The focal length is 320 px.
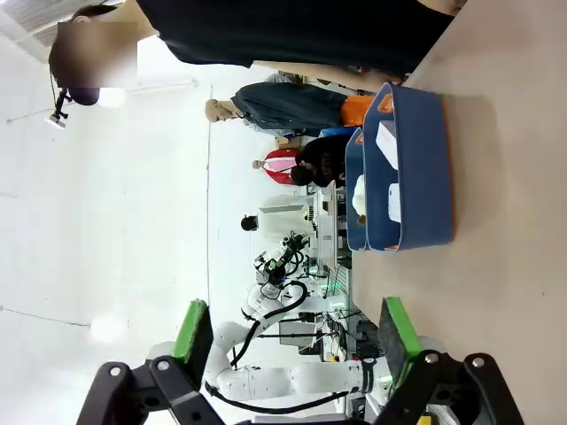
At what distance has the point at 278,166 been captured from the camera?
16.289ft

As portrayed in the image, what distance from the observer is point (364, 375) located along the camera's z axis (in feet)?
3.193

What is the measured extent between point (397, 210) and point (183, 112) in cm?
545.8

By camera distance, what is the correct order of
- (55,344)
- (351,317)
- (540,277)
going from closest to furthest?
(540,277)
(351,317)
(55,344)

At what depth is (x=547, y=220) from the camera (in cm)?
24.5

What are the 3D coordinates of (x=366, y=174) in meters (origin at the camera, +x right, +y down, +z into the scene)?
(0.167, -0.089, 0.634)

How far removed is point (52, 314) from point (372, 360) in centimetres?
512.7

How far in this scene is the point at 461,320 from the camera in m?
0.416

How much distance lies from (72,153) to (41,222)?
1.307 metres

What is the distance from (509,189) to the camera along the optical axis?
12.21 inches

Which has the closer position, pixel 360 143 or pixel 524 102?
pixel 524 102

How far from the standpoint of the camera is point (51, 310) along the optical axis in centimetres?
402.1

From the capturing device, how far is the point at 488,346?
0.336 m

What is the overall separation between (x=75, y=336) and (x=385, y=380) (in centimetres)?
506.3

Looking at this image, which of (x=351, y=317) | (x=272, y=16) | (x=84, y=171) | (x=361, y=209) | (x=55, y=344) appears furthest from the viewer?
(x=84, y=171)

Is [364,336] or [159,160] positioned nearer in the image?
[364,336]

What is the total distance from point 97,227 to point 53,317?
1.705 meters

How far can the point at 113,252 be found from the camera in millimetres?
4814

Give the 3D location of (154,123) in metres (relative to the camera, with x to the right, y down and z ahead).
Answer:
(-2.290, -1.678, 5.177)

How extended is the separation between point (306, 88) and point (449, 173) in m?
1.626

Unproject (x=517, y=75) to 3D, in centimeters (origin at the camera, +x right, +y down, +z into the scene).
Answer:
(26.4, -16.2, 26.7)

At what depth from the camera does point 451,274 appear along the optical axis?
0.457 meters
